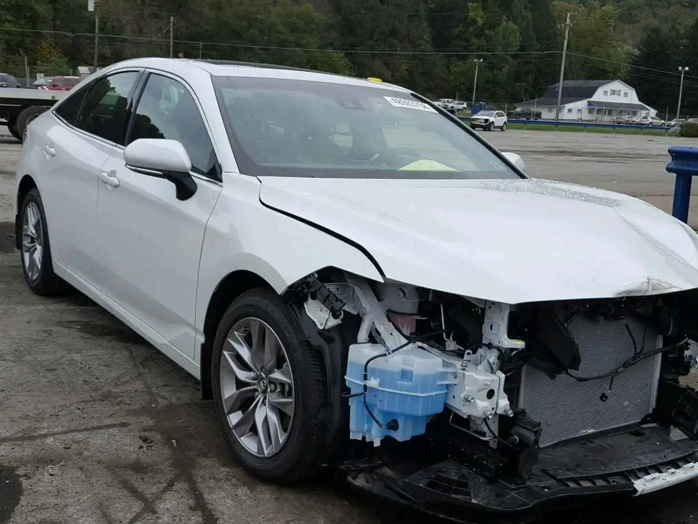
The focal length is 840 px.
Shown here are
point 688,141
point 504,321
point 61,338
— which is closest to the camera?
point 504,321

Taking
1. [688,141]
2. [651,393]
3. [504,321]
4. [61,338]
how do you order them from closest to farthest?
1. [504,321]
2. [651,393]
3. [61,338]
4. [688,141]

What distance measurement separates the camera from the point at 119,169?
4.52 m

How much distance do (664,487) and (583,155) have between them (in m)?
25.8

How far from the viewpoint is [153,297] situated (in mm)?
4142

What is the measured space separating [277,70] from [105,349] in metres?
1.93

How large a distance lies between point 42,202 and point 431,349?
3675 mm

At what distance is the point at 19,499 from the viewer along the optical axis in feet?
10.5

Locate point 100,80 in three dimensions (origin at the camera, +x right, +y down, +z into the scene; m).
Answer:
(-1.59, -1.16, 5.44)

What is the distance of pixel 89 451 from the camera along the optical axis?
12.0 ft

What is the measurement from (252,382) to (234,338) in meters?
0.20

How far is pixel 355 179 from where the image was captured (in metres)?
3.78

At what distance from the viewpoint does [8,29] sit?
79.7 meters

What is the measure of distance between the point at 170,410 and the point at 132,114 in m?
1.70

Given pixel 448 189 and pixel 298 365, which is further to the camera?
pixel 448 189

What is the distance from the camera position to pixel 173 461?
357cm

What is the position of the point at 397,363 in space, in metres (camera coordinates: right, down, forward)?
(0.16, 0.35, 2.85)

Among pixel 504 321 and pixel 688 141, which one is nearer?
pixel 504 321

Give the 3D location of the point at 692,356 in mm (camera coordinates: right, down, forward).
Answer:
(1464, 402, 3508)

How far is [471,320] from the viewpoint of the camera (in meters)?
2.93

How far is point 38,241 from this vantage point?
586cm

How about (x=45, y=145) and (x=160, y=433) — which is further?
(x=45, y=145)

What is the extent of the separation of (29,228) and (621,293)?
448 cm
